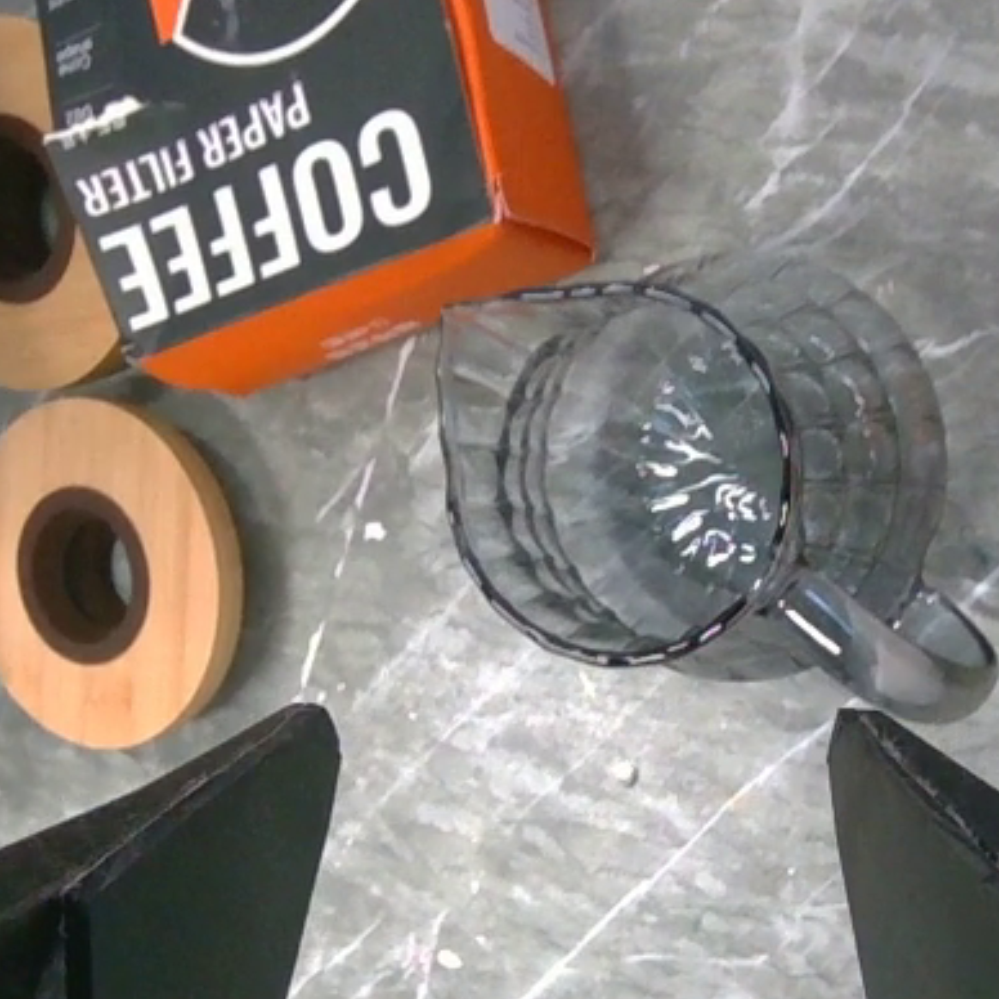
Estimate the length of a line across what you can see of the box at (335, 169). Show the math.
Real size ~ 14.6 cm
Endpoints: (66, 190), (574, 151)
Size in the image = sqrt((574 - 66)**2 + (190 - 151)**2) = 509 px
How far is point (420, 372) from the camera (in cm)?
34.6
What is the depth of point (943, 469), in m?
0.27
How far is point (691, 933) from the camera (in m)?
0.33
